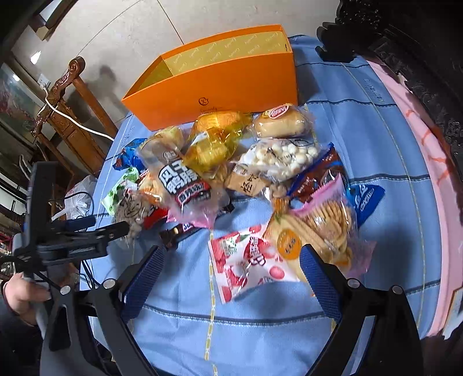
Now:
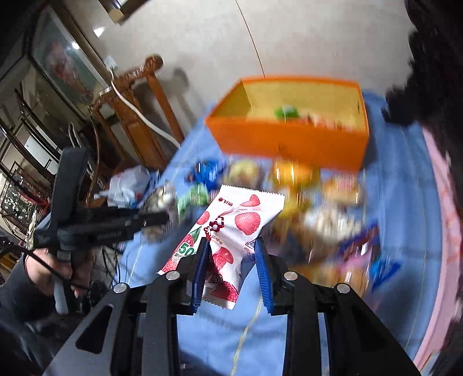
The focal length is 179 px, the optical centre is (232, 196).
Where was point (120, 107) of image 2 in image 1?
[57, 121]
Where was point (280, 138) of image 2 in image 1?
[197, 91]
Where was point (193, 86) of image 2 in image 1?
[120, 79]
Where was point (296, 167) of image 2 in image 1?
[220, 114]
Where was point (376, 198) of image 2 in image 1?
[327, 127]
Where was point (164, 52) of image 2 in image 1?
[87, 54]
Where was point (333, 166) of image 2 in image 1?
[266, 105]
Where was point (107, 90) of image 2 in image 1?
[43, 107]
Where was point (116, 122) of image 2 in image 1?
[60, 140]
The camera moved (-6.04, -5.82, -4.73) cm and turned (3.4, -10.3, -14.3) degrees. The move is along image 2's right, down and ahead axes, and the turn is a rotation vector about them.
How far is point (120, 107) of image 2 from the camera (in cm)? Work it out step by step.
In image 1: (57, 121)
Lens distortion: too large to triangulate
Estimated depth ≈ 62.2 cm
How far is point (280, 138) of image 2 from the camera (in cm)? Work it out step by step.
In image 1: (197, 91)
Lens distortion: too large to triangulate
Estimated depth ≈ 33.0 cm
